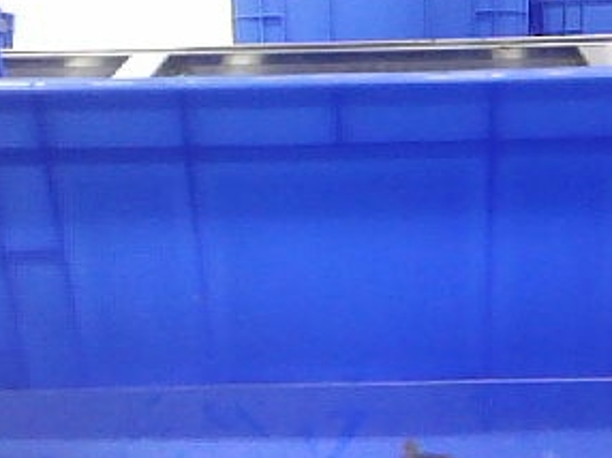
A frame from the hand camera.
Of the point at column 437, row 399 and the point at column 444, row 1, which is a longer way from the camera? Use a full sentence.
Of the point at column 437, row 399 and the point at column 444, row 1, the more distant from the viewpoint is the point at column 444, row 1.
How far off is the point at column 41, row 287 from whoever took this picture? Roughly is fine. Use a full sentence.
The z-distance from the camera to the point at column 41, row 287 is 0.52 m.
How far does the point at column 251, row 69 lie from the point of view of this shot? Roughly is fine. Use a full sentence.
The point at column 251, row 69 appears at a camera distance of 1.15 m.
